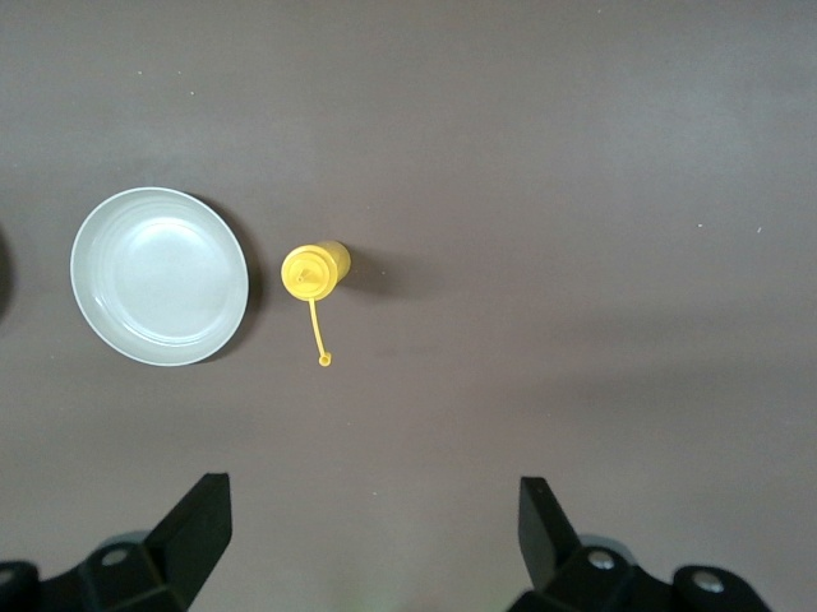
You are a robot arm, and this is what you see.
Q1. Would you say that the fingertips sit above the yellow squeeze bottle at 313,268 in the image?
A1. no

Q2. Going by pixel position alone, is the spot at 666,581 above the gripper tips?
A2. no

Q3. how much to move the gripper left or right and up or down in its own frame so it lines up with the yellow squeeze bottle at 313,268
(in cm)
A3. left 6.9 cm / up 6.4 cm

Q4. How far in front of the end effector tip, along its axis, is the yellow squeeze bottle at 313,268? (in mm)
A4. 258 mm

